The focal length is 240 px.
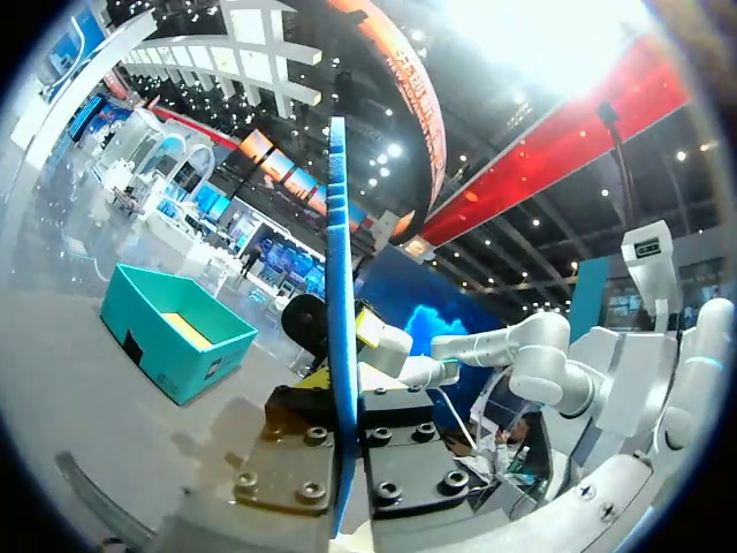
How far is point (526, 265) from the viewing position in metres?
5.76

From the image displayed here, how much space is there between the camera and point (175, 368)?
330mm

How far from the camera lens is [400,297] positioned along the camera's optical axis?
252.3 centimetres

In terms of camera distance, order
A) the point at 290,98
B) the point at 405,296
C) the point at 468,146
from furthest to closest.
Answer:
1. the point at 290,98
2. the point at 468,146
3. the point at 405,296

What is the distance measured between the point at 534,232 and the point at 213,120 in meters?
10.32

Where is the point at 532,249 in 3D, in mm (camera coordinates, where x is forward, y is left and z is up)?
(5090, -4395, 678)

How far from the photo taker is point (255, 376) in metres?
0.69

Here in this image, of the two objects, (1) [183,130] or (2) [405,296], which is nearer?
(2) [405,296]

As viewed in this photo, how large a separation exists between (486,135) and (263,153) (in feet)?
20.24

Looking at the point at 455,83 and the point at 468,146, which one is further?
the point at 468,146

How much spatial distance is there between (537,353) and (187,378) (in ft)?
2.19

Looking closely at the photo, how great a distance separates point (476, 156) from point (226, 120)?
7.69 metres

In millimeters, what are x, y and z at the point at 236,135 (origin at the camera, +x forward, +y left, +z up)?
(6305, 4092, 4634)

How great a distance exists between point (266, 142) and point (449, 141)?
5.43m

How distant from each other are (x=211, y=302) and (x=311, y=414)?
2.518 feet

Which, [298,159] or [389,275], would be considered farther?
[298,159]

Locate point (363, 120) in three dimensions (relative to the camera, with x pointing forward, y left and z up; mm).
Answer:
(4811, -59, 3587)

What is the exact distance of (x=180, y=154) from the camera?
4.30m

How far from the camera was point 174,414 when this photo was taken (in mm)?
291

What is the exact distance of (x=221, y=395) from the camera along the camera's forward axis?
465 mm

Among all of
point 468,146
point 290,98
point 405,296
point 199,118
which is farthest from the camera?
point 199,118

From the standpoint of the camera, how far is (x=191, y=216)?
5133 millimetres

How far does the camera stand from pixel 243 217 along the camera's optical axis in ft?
21.37
